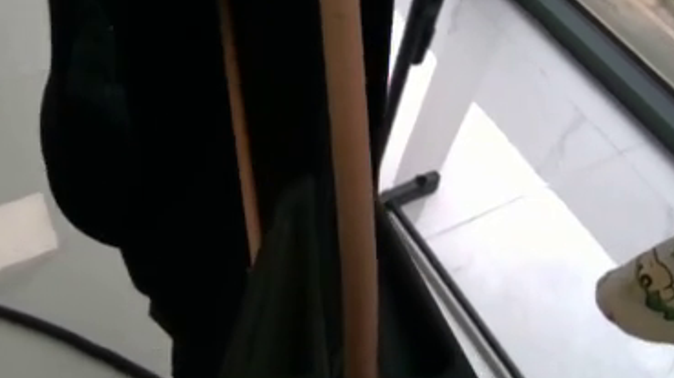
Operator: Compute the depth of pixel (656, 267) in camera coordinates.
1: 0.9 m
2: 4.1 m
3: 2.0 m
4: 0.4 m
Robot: 4
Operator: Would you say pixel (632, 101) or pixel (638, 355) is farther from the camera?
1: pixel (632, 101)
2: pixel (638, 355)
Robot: 1
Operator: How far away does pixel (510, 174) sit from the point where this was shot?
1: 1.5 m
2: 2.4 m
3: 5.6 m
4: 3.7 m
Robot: 1
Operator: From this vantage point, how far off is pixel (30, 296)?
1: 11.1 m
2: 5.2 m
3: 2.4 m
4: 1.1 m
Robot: 4
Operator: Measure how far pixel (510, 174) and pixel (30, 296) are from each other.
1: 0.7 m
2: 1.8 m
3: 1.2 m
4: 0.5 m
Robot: 3
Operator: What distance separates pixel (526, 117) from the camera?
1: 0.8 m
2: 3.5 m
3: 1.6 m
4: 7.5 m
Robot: 3
